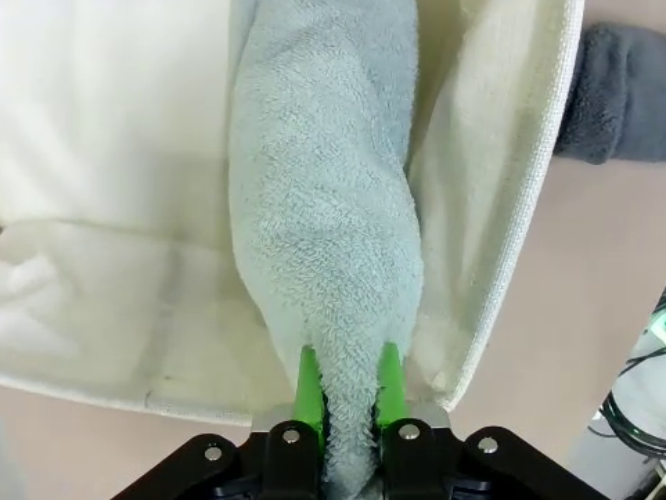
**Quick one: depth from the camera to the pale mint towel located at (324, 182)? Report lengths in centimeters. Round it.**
16 cm.

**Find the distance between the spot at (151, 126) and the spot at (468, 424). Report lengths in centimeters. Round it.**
36 cm.

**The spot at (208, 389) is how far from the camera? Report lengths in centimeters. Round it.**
21 cm.

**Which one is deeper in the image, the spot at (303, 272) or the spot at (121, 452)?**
The spot at (121, 452).

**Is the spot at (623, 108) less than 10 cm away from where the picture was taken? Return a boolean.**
False

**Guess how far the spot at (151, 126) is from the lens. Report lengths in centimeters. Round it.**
26 cm.

